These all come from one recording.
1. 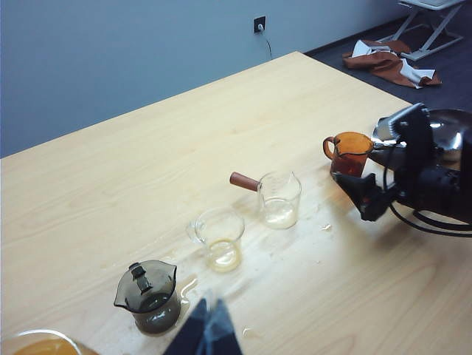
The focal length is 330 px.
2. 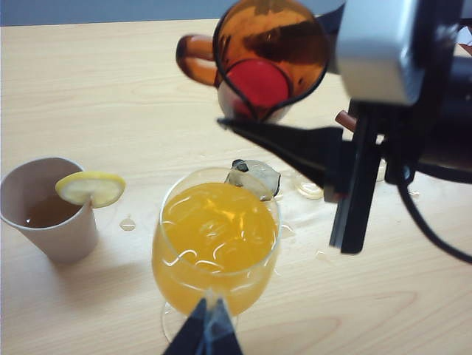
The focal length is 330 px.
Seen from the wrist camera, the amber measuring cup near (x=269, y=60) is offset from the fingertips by 2.4 cm right.
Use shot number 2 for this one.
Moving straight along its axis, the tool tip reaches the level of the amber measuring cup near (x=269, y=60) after 14.2 cm.
